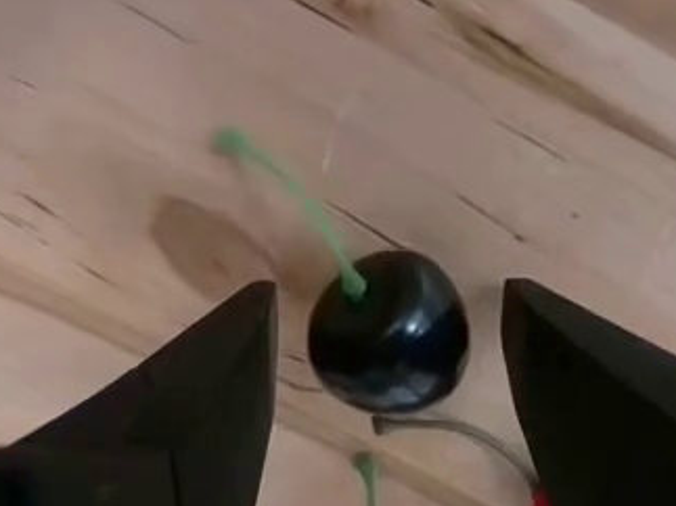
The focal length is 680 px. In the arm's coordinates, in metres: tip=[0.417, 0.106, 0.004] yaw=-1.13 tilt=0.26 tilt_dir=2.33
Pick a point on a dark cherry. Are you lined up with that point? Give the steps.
Dark cherry: pixel (388, 331)
Going straight down, the gripper lands at: (401, 306)
Offset right in the image ≈ -0.001 m
Offset up in the image ≈ 0.000 m
Image right, in the arm's axes = (cos(yaw), sin(yaw)) = (cos(-1.13), sin(-1.13)) = (0.427, -0.904)
Image up, in the arm's axes = (-sin(yaw), cos(yaw)) = (0.904, 0.427)
Move = offset right × image right + offset up × image up = -0.001 × (0.427, -0.904) + 0.000 × (0.904, 0.427) = (0.000, 0.001) m
New position = tip + move = (0.417, 0.106) + (0.000, 0.001) = (0.417, 0.107) m
Distance to move = √(0.000² + 0.001²) = 0.001 m
Lined up (within 0.02 m)? 0.001 < 0.02, so yes
